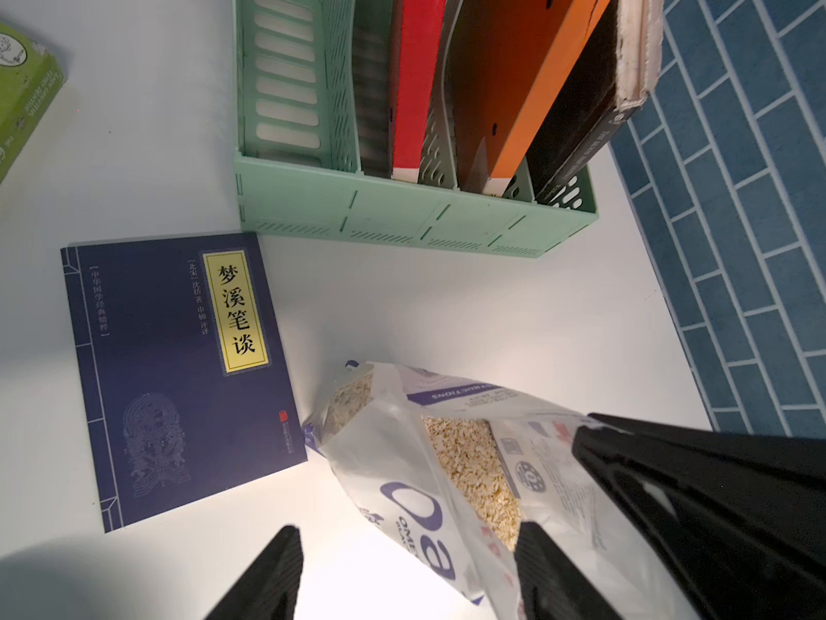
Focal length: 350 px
- the dark blue book seen at (176, 375) along-axis offset from the fingertips (inches): 5.9
- L/R of the dark blue book seen at (176, 375) w.r.t. gripper: left
